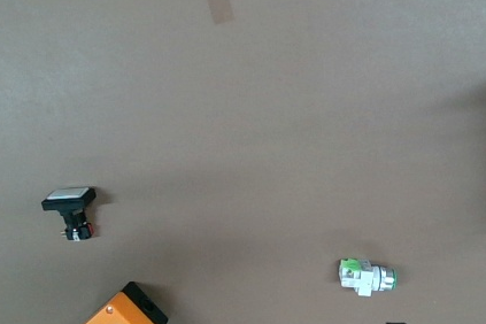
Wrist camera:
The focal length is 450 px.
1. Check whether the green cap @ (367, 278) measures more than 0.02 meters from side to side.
Yep
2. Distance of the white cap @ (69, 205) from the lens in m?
0.506
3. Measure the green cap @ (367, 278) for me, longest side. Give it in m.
0.069
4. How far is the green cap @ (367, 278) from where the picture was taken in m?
0.501
